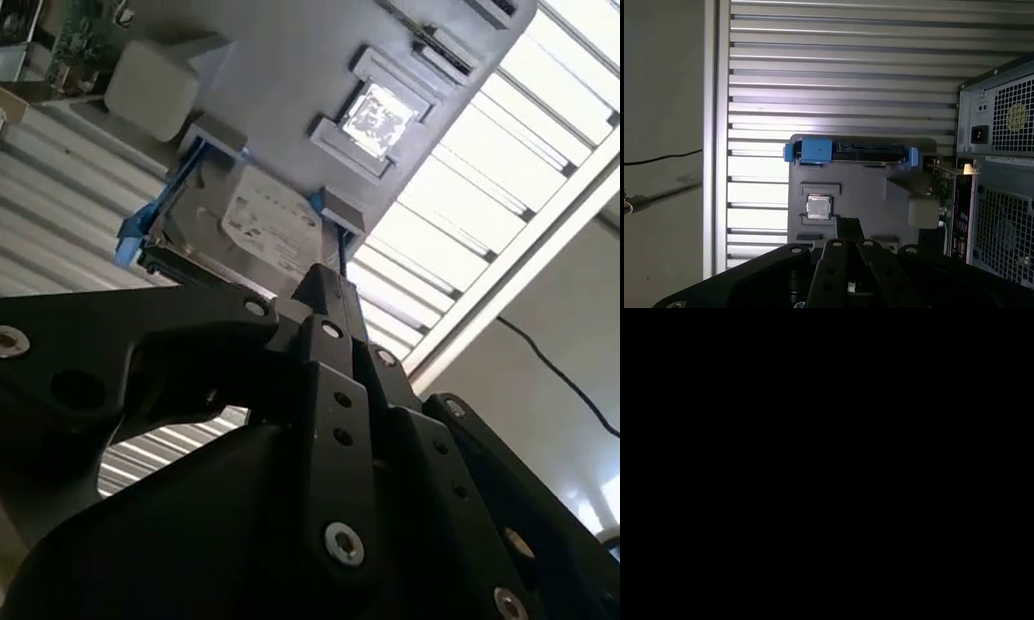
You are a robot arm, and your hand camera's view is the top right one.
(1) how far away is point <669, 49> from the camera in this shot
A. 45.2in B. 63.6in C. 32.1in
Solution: A. 45.2in
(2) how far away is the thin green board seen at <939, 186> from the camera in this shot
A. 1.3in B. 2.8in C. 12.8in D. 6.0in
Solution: C. 12.8in
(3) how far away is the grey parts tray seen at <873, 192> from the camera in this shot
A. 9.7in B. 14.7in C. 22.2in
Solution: B. 14.7in
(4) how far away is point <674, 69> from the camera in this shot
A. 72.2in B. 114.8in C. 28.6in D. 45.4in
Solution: D. 45.4in
